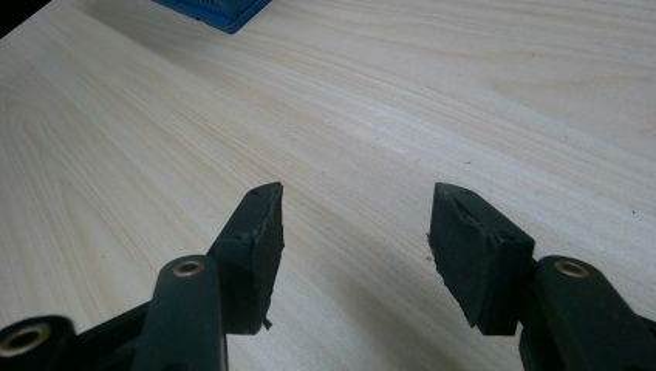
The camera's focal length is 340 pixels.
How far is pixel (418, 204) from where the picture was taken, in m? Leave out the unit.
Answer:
0.137
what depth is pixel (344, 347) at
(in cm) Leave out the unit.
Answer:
11.9
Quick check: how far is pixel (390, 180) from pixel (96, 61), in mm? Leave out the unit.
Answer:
278
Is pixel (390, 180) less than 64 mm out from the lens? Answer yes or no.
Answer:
no
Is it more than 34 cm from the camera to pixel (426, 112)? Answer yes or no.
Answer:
no
